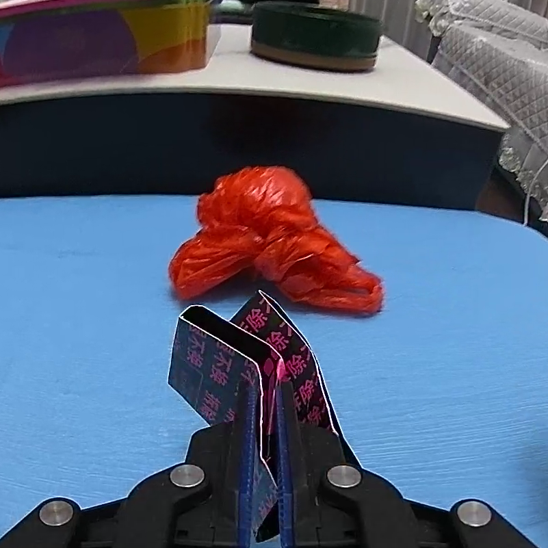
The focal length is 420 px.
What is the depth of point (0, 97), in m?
0.303
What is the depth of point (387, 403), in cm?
23.4
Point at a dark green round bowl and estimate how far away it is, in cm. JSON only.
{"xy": [306, 35], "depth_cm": 36.1}
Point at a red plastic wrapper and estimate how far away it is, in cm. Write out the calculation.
Pixel: (260, 224)
Edge pixels: (276, 283), (285, 168)
Span in the image = √((285 − 276)² + (283 − 168)²) = 115 px
Real span ≈ 7.2 cm
Depth = focal length × real span / span in the image = 420 × 7.2 / 115 = 26.3 cm
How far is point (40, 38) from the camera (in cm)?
29.4
